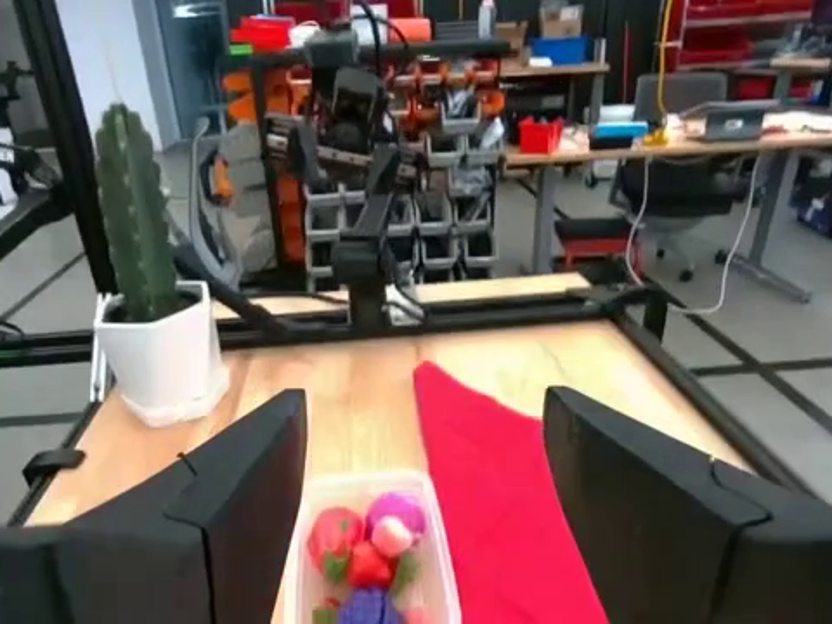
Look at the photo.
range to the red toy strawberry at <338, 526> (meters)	0.462
